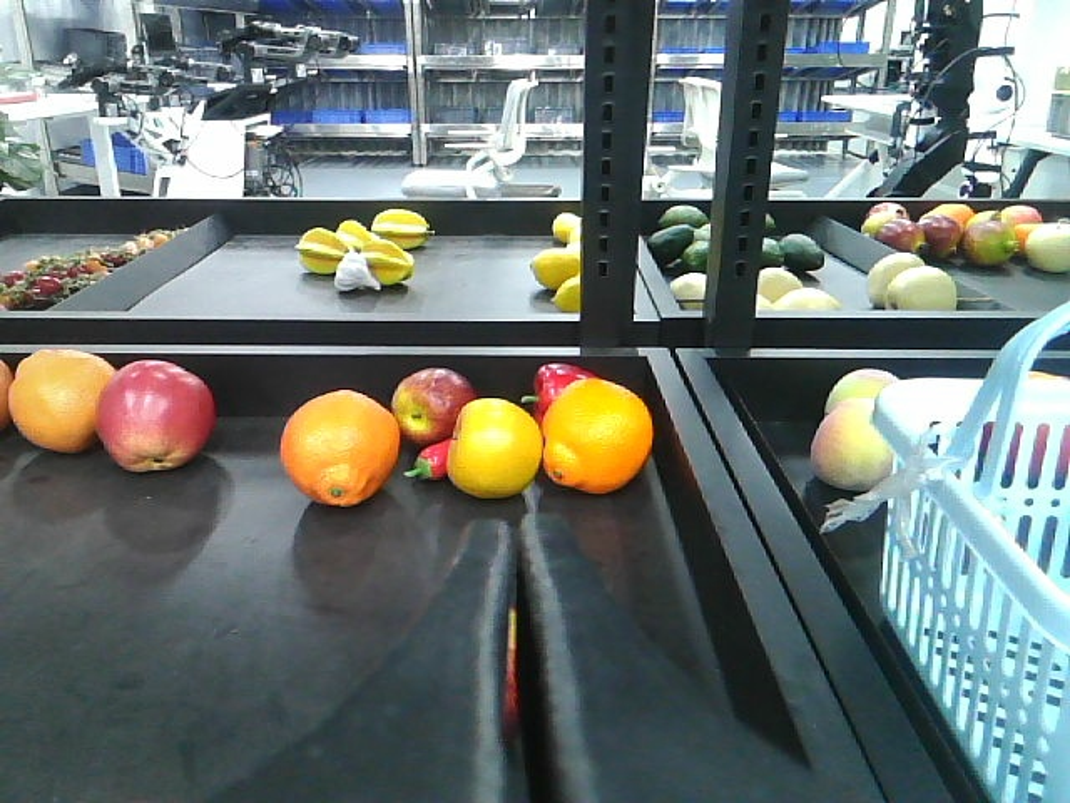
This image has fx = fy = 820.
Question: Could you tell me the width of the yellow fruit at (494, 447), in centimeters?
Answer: 7.4 centimeters.

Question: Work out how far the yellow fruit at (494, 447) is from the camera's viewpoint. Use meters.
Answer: 0.657 meters.

